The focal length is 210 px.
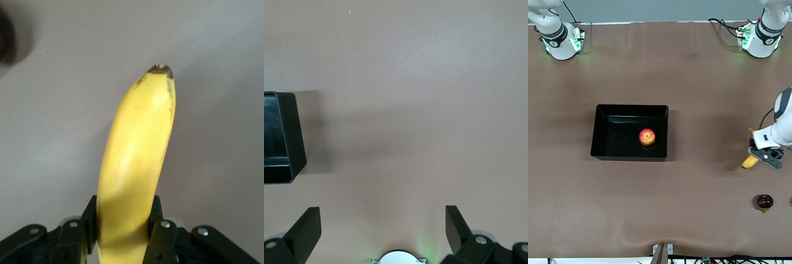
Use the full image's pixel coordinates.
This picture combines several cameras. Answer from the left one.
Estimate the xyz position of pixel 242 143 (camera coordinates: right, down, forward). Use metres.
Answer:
(0.120, 0.012, 0.225)

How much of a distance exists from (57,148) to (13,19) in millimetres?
138

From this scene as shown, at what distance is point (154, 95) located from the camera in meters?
0.117

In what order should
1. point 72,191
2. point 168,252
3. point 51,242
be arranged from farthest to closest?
point 72,191 > point 51,242 > point 168,252

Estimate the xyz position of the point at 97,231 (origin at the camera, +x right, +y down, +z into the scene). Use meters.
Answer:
(-0.022, 0.064, 0.136)

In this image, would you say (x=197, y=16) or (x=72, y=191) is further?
(x=72, y=191)

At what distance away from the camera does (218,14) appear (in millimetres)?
213

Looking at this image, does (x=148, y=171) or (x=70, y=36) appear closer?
(x=148, y=171)

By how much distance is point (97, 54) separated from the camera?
0.221 metres

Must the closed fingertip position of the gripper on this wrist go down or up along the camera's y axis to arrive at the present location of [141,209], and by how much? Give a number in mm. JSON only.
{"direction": "up", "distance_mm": 18}

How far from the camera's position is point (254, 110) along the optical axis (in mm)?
221

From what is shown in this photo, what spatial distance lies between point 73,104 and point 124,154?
0.423 feet

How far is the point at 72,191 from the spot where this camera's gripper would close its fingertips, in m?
0.094

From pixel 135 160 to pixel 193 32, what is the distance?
0.165 meters

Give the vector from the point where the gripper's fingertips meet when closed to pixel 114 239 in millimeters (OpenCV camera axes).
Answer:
(-5, 1, -36)

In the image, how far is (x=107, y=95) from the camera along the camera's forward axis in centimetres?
22.5

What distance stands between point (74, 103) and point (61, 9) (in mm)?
95

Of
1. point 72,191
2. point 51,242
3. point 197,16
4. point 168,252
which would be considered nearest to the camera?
point 168,252

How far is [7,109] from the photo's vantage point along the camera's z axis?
230 millimetres

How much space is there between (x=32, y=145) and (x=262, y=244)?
280 mm

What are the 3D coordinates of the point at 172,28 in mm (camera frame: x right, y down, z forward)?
(42, -106, 216)

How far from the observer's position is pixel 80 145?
23.1cm

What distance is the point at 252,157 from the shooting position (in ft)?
0.743

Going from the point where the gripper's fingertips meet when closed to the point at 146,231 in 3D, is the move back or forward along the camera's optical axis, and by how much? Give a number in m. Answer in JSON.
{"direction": "back", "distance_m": 0.031}

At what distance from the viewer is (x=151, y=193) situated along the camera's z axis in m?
0.128

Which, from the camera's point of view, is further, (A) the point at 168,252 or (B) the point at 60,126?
(B) the point at 60,126

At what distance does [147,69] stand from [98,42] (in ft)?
0.189
